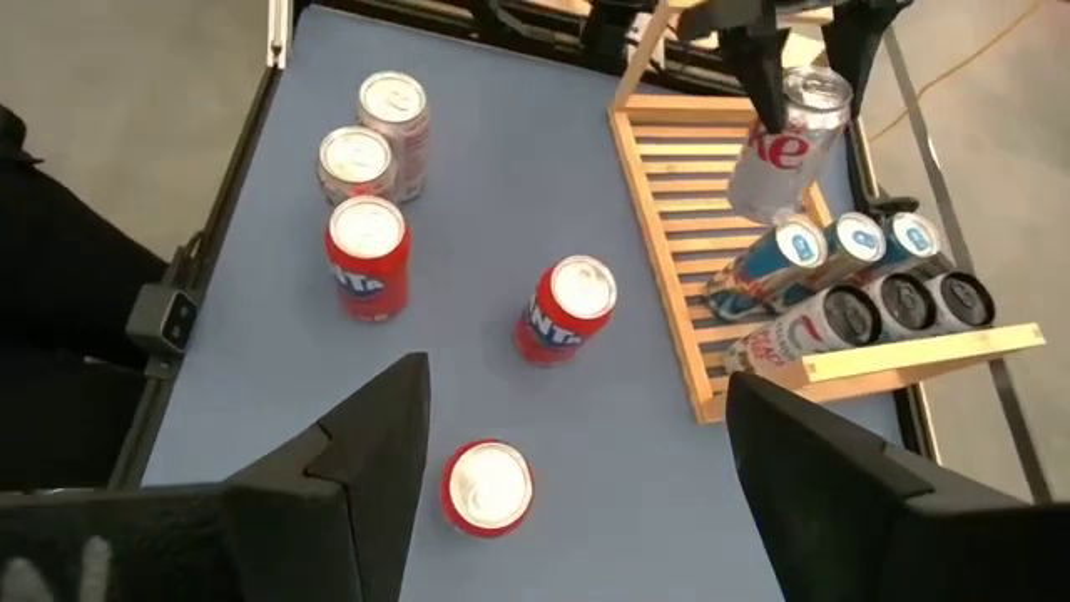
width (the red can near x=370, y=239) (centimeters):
6
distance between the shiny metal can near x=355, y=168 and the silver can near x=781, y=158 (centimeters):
33
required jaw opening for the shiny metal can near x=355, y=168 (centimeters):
6
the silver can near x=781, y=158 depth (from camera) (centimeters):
43
